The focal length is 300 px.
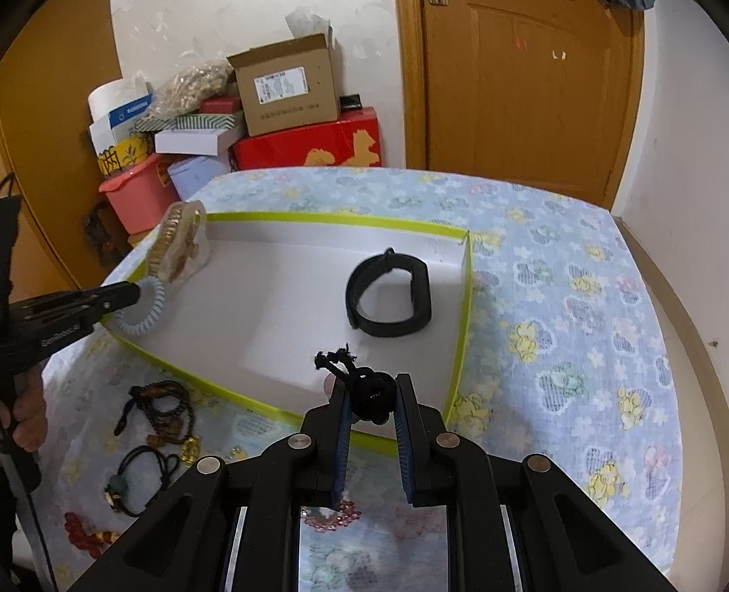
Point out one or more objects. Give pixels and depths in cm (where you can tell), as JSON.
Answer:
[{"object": "black wristband", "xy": [389, 296], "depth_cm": 20.4}, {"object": "red bead string", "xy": [79, 532]}, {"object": "dark beaded bracelet", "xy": [164, 410]}, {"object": "green bead", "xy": [117, 484]}, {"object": "flowered tablecloth", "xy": [566, 323], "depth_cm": 17.3}]

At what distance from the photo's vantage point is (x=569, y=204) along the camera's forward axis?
278mm

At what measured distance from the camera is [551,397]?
141 mm

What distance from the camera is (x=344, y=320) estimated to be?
193 mm

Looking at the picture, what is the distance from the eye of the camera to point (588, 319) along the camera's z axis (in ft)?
0.564

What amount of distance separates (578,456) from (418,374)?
0.107 metres

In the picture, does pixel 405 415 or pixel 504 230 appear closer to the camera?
pixel 405 415

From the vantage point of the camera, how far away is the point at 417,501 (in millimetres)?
60

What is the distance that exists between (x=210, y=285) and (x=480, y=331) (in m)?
0.217

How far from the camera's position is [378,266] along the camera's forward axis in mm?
205

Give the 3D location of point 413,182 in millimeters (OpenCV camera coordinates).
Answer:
(55, -132, 325)

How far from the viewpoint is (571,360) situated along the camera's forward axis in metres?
0.154

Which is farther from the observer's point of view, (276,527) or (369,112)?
(369,112)

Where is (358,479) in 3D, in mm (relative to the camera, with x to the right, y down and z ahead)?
(-3, 89, 126)

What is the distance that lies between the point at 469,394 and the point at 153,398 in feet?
0.677

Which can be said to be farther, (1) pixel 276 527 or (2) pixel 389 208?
(2) pixel 389 208

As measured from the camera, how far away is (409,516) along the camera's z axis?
0.110 meters

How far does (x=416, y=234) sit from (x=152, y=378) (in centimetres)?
22.5
